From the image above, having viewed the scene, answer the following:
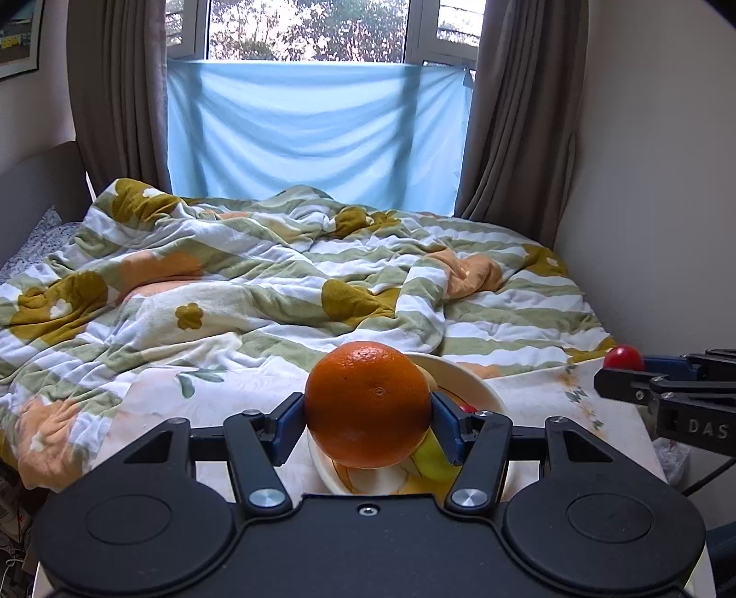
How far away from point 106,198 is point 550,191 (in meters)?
1.62

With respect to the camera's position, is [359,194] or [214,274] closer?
[214,274]

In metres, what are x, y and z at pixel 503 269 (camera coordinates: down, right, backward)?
(-0.154, 0.397, -0.947)

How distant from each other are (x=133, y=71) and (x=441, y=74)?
1.25 meters

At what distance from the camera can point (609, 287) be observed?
0.94m

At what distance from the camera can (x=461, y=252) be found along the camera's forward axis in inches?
40.71

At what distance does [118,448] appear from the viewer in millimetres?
268

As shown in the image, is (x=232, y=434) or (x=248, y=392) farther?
(x=248, y=392)

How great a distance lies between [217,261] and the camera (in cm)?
82.2

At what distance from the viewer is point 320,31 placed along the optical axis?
3.293 ft

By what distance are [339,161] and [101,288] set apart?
3.442ft

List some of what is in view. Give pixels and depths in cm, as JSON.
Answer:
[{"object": "cream bowl", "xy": [465, 373], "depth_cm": 35.9}, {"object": "rumpled striped quilt", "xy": [276, 276], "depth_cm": 80.2}, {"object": "blue cloth", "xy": [318, 129], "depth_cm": 125.3}]

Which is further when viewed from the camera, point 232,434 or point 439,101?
point 439,101

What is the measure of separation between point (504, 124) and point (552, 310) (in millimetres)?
755

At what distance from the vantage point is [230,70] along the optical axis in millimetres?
1047

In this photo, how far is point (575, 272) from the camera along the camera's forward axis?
113.0 centimetres

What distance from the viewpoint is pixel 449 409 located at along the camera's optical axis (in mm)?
117

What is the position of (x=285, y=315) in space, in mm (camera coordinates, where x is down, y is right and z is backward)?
(-14, -178, -726)
